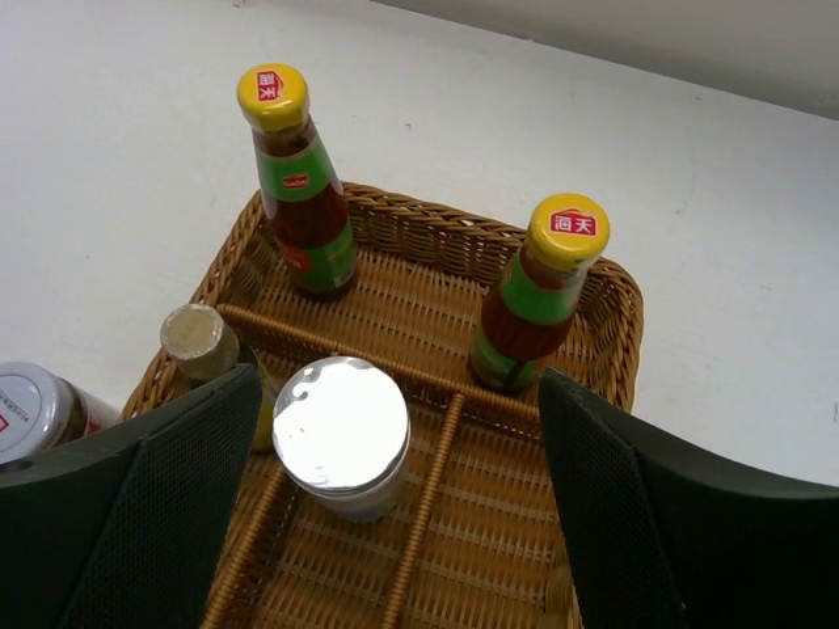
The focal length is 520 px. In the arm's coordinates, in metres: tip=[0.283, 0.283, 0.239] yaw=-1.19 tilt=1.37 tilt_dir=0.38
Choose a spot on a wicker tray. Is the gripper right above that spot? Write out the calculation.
Wicker tray: at (467, 553)
Spot straight below the gripper: (403, 440)
Gap right in the picture ≈ 0.039 m
Gap up in the picture ≈ -0.034 m
Picture right, in the arm's axes = (cos(yaw), sin(yaw)) = (cos(-1.19), sin(-1.19)) = (0.372, -0.928)
Picture up, in the arm's axes = (-sin(yaw), cos(yaw)) = (0.928, 0.372)
Move = gap right · picture right + gap up · picture up = 0.039 · (0.372, -0.928) + (-0.034) · (0.928, 0.372) = (-0.017, -0.049) m
New position = tip + move = (0.283, 0.283) + (-0.017, -0.049) = (0.266, 0.234) m
Length of the move = √((-0.017)² + (-0.049)²) = 0.052 m
Lined up (within 0.02 m)? 0.052 ≥ 0.02, so no
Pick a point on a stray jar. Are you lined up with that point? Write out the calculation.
Stray jar: at (342, 422)
Spot straight below the gripper: (403, 440)
Gap right in the picture ≈ -0.025 m
Gap up in the picture ≈ 0.007 m
Picture right, in the arm's axes = (cos(yaw), sin(yaw)) = (cos(-1.19), sin(-1.19)) = (0.372, -0.928)
Picture up, in the arm's axes = (-sin(yaw), cos(yaw)) = (0.928, 0.372)
Move = gap right · picture right + gap up · picture up = -0.025 · (0.372, -0.928) + 0.007 · (0.928, 0.372) = (-0.003, 0.026) m
New position = tip + move = (0.283, 0.283) + (-0.003, 0.026) = (0.280, 0.309) m
Length of the move = √((-0.003)² + 0.026²) = 0.026 m
Lined up (within 0.02 m)? 0.026 ≥ 0.02, so no
